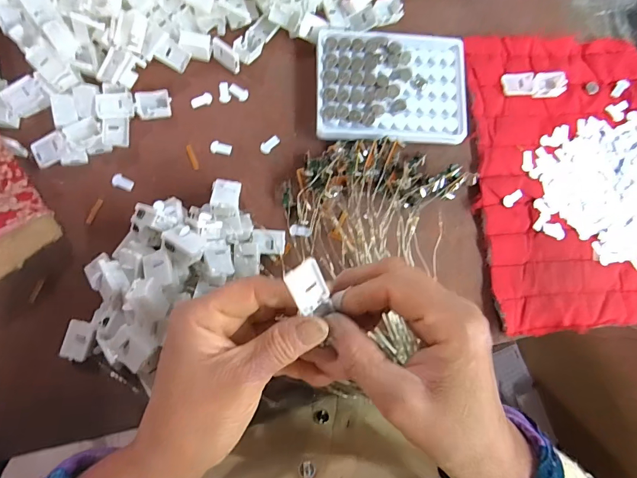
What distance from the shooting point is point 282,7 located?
0.345 metres

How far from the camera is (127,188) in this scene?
329 mm

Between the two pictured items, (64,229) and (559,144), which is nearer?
(64,229)

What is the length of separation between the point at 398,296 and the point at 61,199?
28.1 centimetres

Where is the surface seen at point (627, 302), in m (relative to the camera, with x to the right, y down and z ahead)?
(0.275, 0.056, 0.353)

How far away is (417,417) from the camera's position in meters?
0.191

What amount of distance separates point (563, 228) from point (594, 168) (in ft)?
0.215

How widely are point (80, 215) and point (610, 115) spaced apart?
483 millimetres

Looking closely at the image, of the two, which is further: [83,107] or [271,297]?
[83,107]

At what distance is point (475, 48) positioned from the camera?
36.9 cm

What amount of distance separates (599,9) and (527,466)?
0.430m

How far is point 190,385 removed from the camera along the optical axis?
197mm

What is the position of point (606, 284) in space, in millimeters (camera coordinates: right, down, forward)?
(259, 41, 356)

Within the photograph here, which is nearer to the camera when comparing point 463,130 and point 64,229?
point 64,229

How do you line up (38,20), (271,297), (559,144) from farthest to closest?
(559,144) > (38,20) > (271,297)

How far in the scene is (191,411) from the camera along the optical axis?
0.190 m

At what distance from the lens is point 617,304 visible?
1.154 feet

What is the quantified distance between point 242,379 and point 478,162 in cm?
28.2

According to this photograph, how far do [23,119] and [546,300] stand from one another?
46.9cm

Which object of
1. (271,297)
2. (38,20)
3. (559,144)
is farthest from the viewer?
(559,144)

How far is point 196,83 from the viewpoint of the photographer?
34.7cm

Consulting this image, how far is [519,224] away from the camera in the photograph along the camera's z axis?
0.353 meters

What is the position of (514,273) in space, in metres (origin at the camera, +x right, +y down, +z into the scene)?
(0.172, 0.030, 0.347)
